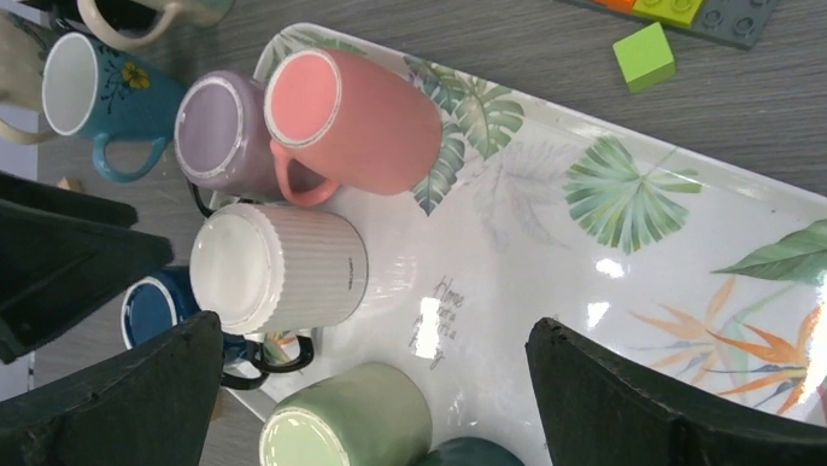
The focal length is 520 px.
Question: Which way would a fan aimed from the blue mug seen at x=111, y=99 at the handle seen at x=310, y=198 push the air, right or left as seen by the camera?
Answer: Right.

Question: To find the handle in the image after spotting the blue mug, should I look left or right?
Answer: Right.

